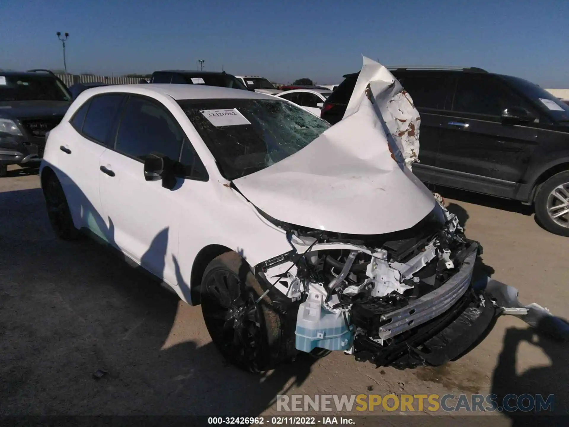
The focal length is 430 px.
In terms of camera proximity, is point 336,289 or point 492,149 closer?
point 336,289

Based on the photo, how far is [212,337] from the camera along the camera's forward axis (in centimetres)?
303

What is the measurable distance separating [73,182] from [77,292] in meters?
1.09

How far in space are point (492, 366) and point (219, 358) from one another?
1960 mm

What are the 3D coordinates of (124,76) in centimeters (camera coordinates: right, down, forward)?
(-1299, -1115, 3494)

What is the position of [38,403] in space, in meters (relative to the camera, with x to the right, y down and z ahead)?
(-1.50, 1.15, 2.61)

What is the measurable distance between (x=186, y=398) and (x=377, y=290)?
4.48ft

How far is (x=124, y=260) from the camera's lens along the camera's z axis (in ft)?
12.4

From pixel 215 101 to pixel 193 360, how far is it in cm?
201

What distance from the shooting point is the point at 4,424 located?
244cm

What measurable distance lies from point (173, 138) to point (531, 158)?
4893mm

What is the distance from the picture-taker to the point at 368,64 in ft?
11.0

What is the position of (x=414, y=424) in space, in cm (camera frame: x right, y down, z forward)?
(78, 125, 256)

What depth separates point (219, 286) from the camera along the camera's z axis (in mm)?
2830

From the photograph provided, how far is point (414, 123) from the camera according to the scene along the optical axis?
342 cm

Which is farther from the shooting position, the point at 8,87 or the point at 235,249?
the point at 8,87

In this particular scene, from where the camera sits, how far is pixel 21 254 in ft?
15.3

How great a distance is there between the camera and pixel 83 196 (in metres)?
4.12

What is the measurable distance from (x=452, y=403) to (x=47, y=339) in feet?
9.52

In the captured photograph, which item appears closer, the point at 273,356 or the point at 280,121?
the point at 273,356

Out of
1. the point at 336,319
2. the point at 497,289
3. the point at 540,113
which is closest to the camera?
the point at 336,319

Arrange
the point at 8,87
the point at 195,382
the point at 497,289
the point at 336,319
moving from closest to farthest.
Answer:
1. the point at 336,319
2. the point at 195,382
3. the point at 497,289
4. the point at 8,87

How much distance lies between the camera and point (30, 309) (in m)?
3.62
